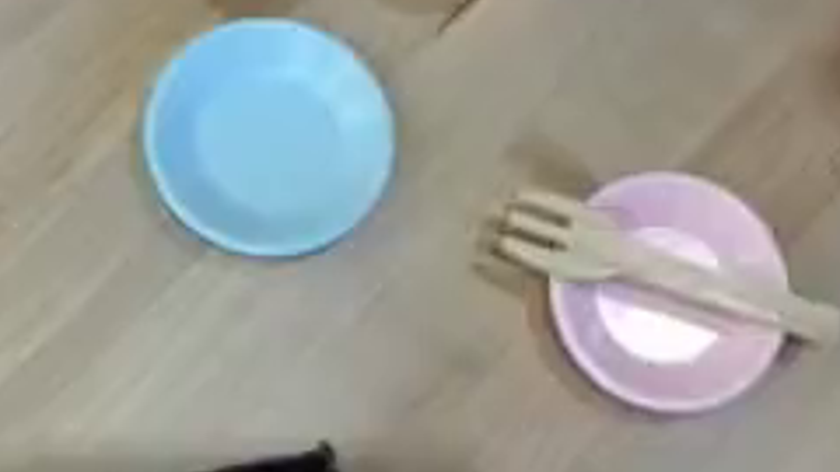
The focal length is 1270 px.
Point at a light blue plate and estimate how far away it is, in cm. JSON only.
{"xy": [271, 113], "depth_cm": 41.5}
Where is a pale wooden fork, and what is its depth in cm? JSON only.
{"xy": [558, 239], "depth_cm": 40.4}
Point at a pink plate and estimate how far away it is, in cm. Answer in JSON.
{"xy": [677, 361], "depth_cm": 41.4}
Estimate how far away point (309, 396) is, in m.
0.405
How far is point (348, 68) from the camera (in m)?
0.413
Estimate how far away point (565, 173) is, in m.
0.427
